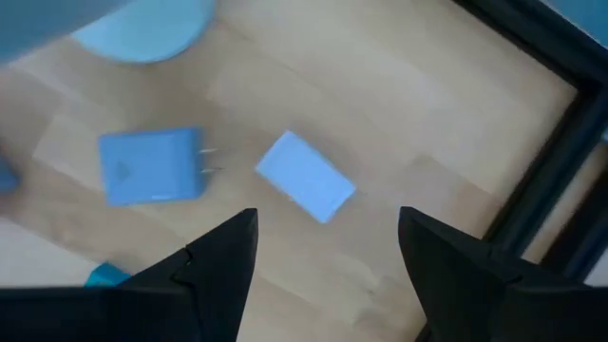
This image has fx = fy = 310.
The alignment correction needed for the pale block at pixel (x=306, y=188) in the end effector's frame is 0.8 centimetres left and 3.1 centimetres down.
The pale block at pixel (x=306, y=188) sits 10.1 centimetres from the gripper's fingertips.
